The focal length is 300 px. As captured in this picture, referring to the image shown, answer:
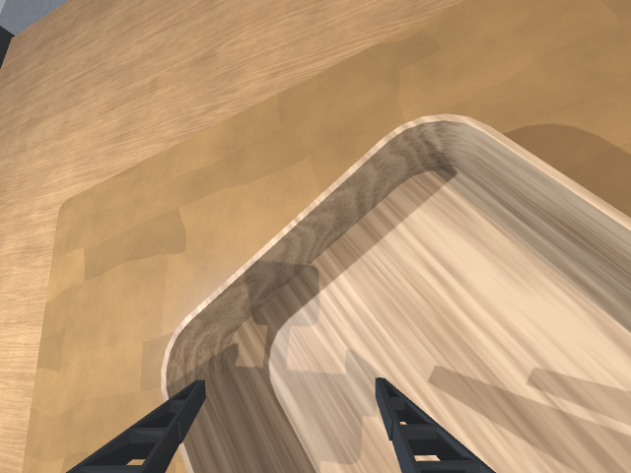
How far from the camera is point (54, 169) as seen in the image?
45.1 centimetres

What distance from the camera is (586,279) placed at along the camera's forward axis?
0.568 feet

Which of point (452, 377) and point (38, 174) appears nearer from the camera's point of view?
point (452, 377)

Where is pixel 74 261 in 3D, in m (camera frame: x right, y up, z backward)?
(-0.300, -0.031, -0.370)

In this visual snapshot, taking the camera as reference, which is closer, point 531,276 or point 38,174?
point 531,276

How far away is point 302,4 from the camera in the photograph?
13.29 inches

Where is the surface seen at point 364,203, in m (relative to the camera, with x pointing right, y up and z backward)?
(0.036, 0.024, -0.220)

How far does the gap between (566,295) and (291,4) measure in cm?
39.0

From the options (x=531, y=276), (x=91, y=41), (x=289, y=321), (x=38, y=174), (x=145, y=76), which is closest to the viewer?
(x=531, y=276)

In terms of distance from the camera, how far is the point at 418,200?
0.22 metres

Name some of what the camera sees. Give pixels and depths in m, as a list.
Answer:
- bin (425, 309): 0.201 m

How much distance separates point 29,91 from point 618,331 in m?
0.89

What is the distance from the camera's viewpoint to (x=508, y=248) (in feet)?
0.63

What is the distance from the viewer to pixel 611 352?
16.1cm

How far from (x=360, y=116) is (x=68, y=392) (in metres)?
0.41

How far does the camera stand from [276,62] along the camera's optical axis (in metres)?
0.33

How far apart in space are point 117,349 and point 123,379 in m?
0.03

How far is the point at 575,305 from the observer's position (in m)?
0.17
